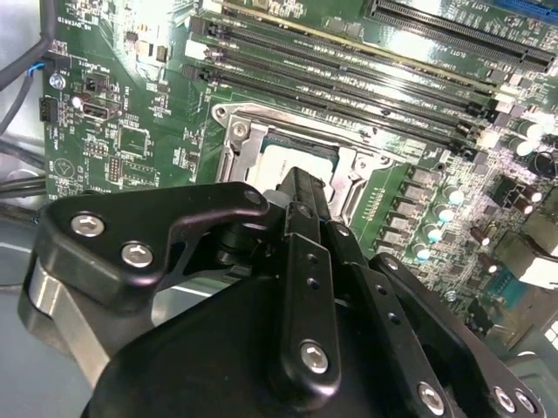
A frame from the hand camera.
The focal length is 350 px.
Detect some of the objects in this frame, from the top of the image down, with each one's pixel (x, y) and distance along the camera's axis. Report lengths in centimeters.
- black cable: [26, 60]; 15.4 cm
- green motherboard: [429, 129]; 18.6 cm
- black cable: [35, 160]; 21.9 cm
- black cable: [40, 180]; 22.4 cm
- black cable: [29, 192]; 22.5 cm

